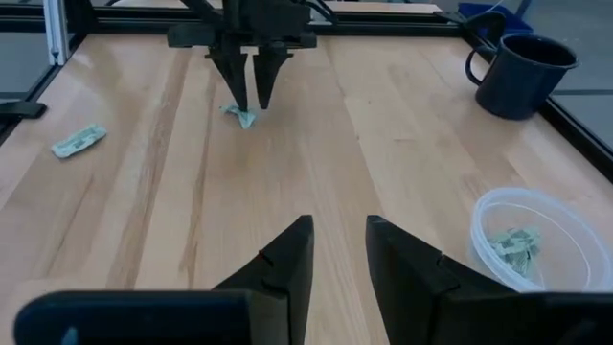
fingertip advance needed to reach the cylindrical black mug at (527, 67) (cm) ... 33.8
lateral and vertical end effector move to the cylindrical black mug at (527, 67) (cm; positive means right and up) ... (28.1, 4.5)
